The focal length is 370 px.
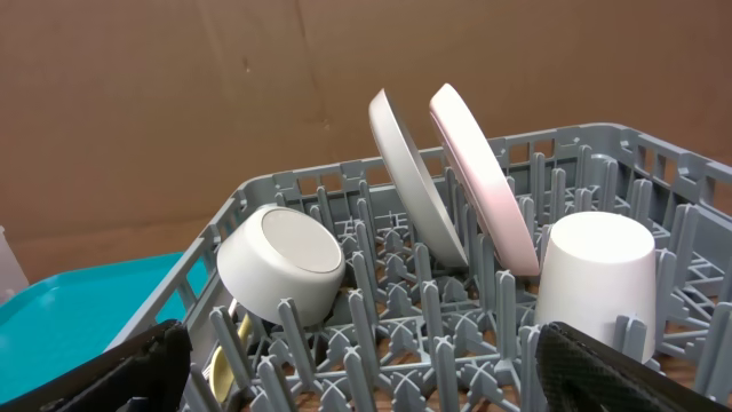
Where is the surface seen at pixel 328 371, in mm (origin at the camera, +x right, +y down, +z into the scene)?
(-28, 140, 312)

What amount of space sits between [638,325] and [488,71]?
1.415ft

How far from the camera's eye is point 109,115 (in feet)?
2.063

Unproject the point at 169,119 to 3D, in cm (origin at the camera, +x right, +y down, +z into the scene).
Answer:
(-32.3, -14.3, 62.0)

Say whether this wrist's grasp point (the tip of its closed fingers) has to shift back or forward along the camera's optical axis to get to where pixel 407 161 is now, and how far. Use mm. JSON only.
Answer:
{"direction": "forward", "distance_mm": 180}

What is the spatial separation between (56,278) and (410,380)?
21.77 inches

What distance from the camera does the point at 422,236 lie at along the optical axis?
0.957 ft

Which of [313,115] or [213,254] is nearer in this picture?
[213,254]

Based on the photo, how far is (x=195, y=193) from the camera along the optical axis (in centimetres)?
67.3

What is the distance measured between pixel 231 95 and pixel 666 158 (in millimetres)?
575

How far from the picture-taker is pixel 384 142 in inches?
11.34

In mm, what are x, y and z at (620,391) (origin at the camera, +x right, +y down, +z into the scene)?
(46, 33, 66)

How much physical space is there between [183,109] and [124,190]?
8.40 inches

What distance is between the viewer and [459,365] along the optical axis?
0.287m

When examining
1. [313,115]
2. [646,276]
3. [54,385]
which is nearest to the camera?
[54,385]

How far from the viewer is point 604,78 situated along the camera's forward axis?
52.5 centimetres

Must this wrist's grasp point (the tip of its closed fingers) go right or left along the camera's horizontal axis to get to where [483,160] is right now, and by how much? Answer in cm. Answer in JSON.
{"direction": "right", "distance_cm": 8.3}

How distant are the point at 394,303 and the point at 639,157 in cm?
31.3

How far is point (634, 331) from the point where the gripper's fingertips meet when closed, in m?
0.179

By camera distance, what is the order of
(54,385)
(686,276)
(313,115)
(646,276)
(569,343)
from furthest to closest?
(313,115), (686,276), (646,276), (569,343), (54,385)

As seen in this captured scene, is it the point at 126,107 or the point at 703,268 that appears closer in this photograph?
the point at 703,268

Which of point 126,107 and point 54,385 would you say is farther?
point 126,107

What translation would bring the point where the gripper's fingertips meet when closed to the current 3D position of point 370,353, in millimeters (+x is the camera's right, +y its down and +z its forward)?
(6, 79, 190)

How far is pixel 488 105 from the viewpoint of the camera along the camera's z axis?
557 millimetres

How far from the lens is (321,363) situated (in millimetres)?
315

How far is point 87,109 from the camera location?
2.064ft

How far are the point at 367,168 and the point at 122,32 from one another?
44.4 cm
